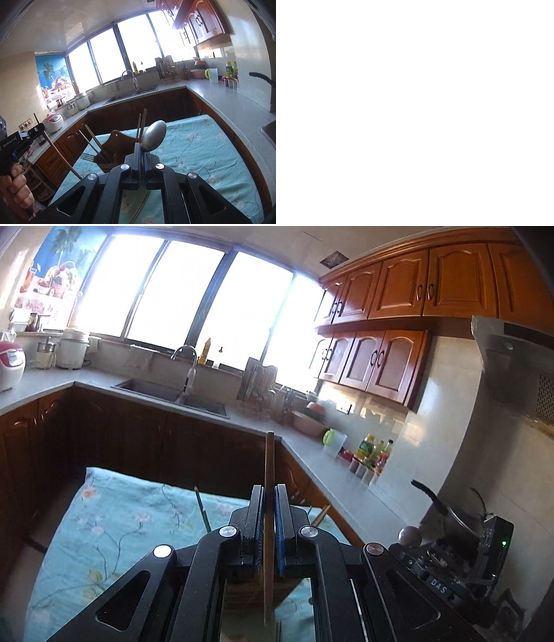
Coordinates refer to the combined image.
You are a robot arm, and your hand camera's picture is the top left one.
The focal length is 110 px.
(1) What's the camera's distance to the fork at <87, 156> (cm)?
Solution: 51.8
(2) What's the camera's distance to the metal spoon at <154, 138> (cm)?
Solution: 10.0
(3) What's the camera's distance to the surface at <65, 168> (cm)?
Solution: 87.3
